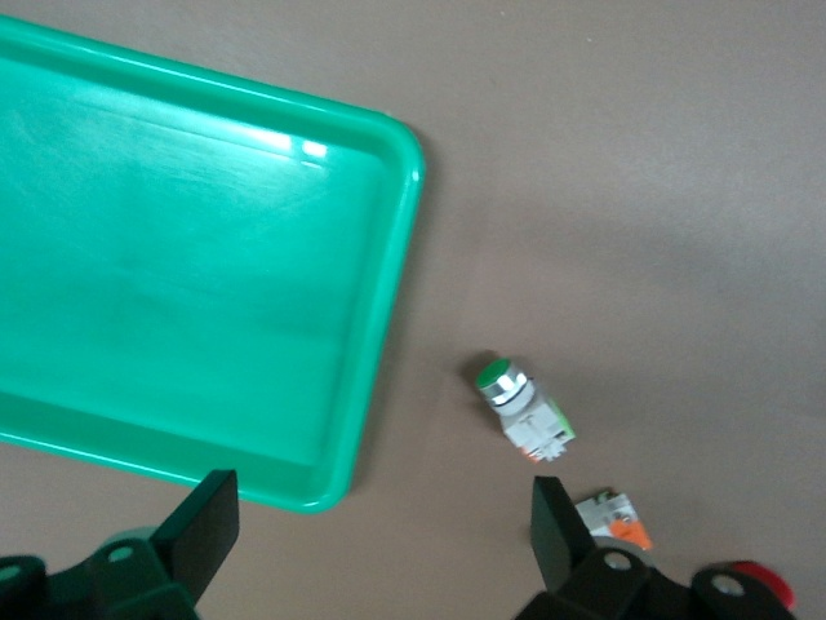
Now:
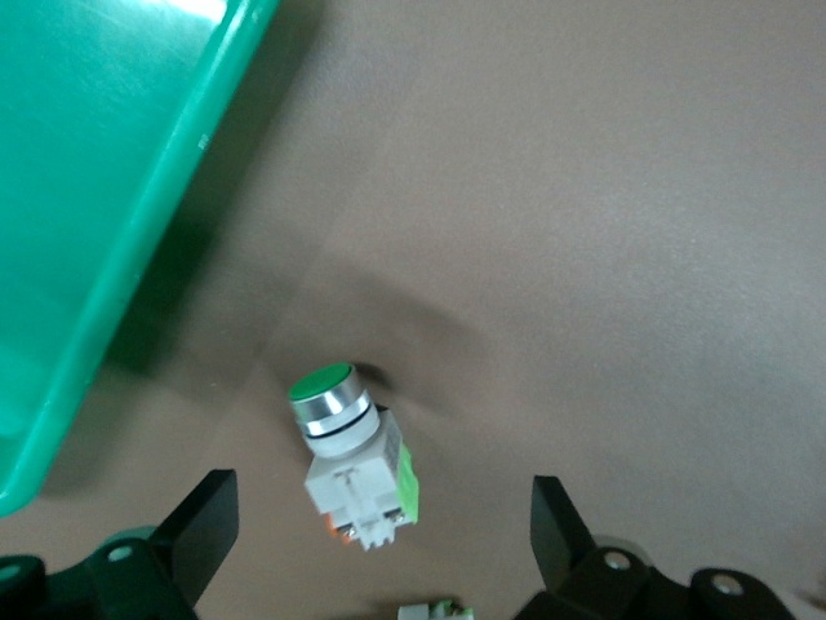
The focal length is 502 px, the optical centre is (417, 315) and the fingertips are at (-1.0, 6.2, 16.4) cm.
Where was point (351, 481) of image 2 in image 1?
[531, 422]
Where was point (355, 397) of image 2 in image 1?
[515, 376]
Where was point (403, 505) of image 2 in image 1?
[564, 429]
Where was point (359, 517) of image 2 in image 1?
[541, 442]
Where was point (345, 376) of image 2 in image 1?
[507, 367]
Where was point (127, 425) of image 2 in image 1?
[378, 437]
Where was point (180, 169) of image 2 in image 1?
[391, 278]
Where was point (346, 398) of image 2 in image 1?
[511, 379]
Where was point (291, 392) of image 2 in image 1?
[477, 383]
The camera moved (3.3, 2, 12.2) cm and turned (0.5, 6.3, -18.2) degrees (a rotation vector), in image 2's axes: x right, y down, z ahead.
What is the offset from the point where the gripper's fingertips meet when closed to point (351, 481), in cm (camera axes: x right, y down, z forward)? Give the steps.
In image 1: (531, 422)
Lens distortion: small
Corrected for the turn = (531, 422) rotated by (-0.5, -6.3, 18.2) degrees = (436, 446)
Disparity in x = 436 - 351 = 85 px
Pixels from centre = 436 - 417 = 19 px
Depth = (focal length * move right - pixels from centre * move ahead) / disparity = (502 * 3.3 - 19 * 12.2) / 85 = (1656.6 - 231.8) / 85 = 1424.8 / 85 = 16.8 cm
Right of the camera = (x - centre x) * depth / focal length = (351 - 417) * 16.8 / 502 = -2.2 cm
Down from the camera = (y - centre y) * depth / focal length = (481 - 315) * 16.8 / 502 = 5.6 cm
Offset = (right, down, depth) - fingertips = (-2.2, 5.6, 16.8) - (-1.0, 6.2, 16.4) = (-1.2, -0.6, 0.4) cm
Between the fingers? yes
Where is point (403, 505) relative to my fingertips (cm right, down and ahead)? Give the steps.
In image 1: (564, 429)
Lens distortion: small
Corrected for the turn = (564, 429) rotated by (-0.5, -6.3, 18.2) degrees = (465, 462)
Disparity in x = 465 - 403 = 62 px
Pixels from centre = 465 - 417 = 48 px
Depth = (focal length * move right - pixels from centre * move ahead) / disparity = (502 * 3.3 - 48 * 12.2) / 62 = (1656.6 - 585.6) / 62 = 1071 / 62 = 17.3 cm
Right of the camera = (x - centre x) * depth / focal length = (403 - 417) * 17.3 / 502 = -0.5 cm
Down from the camera = (y - centre y) * depth / focal length = (505 - 315) * 17.3 / 502 = 6.5 cm
Offset = (right, down, depth) - fingertips = (-0.5, 6.5, 17.3) - (-1.0, 6.2, 16.4) = (0.5, 0.3, 0.9) cm
Between the fingers? maybe
